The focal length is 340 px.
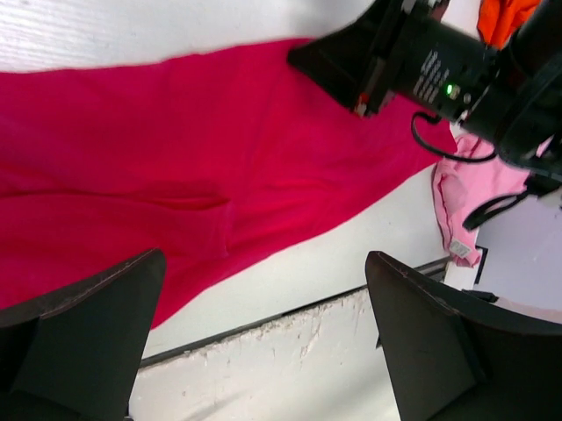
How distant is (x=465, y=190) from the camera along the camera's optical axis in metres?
0.551

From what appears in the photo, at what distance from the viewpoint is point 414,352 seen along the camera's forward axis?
99mm

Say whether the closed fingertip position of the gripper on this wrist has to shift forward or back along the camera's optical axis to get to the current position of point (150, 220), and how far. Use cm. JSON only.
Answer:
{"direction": "forward", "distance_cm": 11.4}

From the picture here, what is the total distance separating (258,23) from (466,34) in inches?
6.29

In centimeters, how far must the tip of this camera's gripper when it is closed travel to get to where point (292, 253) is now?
24.3

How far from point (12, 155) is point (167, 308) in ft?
0.538

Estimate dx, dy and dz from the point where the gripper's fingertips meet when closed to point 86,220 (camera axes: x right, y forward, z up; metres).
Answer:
(-0.126, 0.085, 0.014)

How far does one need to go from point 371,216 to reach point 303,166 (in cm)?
16.2

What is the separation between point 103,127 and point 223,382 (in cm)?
29.0

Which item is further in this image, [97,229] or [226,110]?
[226,110]

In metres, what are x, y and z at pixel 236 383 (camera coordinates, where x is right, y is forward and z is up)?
(-0.047, 0.390, -0.192)

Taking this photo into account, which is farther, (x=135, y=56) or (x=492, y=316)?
(x=135, y=56)

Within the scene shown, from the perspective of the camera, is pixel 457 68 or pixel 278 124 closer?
pixel 457 68

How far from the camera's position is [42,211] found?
0.216 metres

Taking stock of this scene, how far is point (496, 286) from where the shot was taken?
803mm

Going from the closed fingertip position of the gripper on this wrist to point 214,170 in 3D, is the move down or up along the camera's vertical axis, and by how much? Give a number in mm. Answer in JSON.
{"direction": "up", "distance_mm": 55}

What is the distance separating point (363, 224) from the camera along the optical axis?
1.528 ft

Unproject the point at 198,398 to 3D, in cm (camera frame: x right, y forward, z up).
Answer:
(-8.4, 35.8, -19.2)

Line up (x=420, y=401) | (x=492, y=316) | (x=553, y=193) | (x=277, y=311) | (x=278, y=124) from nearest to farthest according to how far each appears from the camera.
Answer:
1. (x=492, y=316)
2. (x=420, y=401)
3. (x=553, y=193)
4. (x=278, y=124)
5. (x=277, y=311)

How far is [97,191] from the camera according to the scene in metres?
0.235

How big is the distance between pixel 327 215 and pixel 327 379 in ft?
0.880

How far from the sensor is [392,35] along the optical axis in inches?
9.38

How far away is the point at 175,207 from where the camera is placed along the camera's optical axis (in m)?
0.273

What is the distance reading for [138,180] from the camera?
0.251m

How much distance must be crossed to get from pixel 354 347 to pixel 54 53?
520 mm

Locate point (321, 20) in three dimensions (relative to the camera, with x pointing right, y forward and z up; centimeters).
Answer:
(4.3, 32.6, 18.8)

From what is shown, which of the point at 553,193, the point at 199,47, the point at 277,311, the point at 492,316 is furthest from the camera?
the point at 277,311
